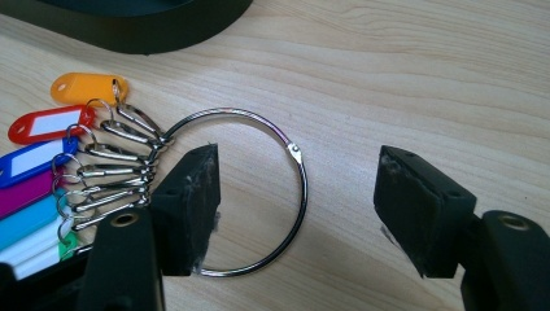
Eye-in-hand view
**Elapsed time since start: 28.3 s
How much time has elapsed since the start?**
The elapsed time is 28.3 seconds.

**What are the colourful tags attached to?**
The tags hang from small metal clips that are hooked onto a large metal ring.

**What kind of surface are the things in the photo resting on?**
They are resting on a light surface with a wood-grain look.

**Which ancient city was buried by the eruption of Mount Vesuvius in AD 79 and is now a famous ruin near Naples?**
Pompeii was buried by the eruption of Mount Vesuvius in AD 79.

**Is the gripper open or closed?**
The gripper is open, with a wide gap between its two black fingers.

**What is the range offset of pixel (x=459, y=43) behind the tags at (x=39, y=169)?**
3.2 centimeters

